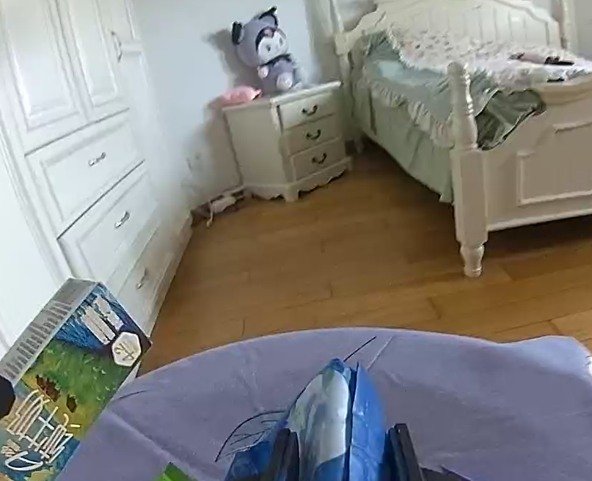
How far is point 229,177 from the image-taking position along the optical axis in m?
2.70

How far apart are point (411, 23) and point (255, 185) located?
1.63m

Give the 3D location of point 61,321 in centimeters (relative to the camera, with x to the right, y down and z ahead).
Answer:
(-10.6, 3.1, 18.2)

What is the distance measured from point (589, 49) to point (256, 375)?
3870 millimetres

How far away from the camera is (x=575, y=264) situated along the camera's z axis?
1322 mm

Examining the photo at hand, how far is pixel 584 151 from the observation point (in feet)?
4.18

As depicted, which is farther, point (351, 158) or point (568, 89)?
point (351, 158)

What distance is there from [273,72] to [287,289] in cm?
150.4

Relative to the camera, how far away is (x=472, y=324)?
3.857 feet

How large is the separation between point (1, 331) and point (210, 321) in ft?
2.88

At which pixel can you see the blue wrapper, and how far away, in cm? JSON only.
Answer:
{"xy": [331, 436], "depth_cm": 9.5}

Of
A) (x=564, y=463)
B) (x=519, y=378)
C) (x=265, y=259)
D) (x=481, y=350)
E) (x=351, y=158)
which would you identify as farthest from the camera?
(x=351, y=158)

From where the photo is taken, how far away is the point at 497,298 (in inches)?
49.66

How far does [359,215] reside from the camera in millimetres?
2110

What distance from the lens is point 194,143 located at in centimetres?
253.8

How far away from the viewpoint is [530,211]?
135.4 cm

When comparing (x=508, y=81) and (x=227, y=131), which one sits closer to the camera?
(x=508, y=81)

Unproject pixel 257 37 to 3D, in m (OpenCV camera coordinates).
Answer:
(-0.244, -1.208, 2.476)
